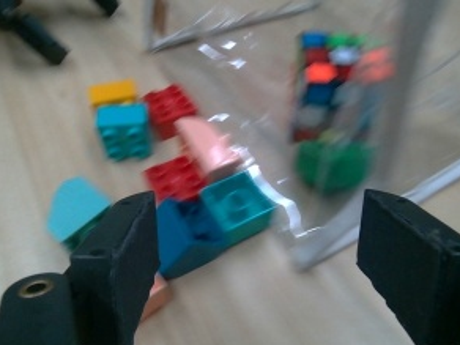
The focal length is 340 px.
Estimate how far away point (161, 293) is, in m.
0.164
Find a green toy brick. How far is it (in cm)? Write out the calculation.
Pixel: (240, 208)
Edges: (224, 180), (256, 232)
Span in the image = √((256 - 224)² + (232 - 180)²) = 61 px
True span ≈ 3.6 cm
Distance from the camera = focal length · true span / span in the image = 340 · 3.6 / 61 = 20.1 cm
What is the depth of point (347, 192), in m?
0.228
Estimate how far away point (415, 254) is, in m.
0.075
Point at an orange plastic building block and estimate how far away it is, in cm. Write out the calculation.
Pixel: (117, 92)
Edges: (88, 95), (135, 90)
Span in the image = √((135 - 88)² + (95 - 90)²) = 47 px
True span ≈ 3.1 cm
Distance from the camera = focal length · true span / span in the image = 340 · 3.1 / 47 = 22.4 cm
